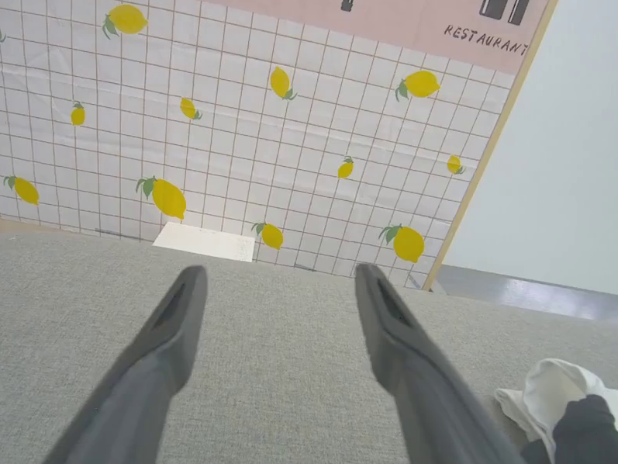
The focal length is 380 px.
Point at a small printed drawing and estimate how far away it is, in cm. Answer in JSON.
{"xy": [168, 199], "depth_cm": 93.1}
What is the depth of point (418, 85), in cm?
79.0
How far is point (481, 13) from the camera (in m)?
0.725
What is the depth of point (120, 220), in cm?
96.6
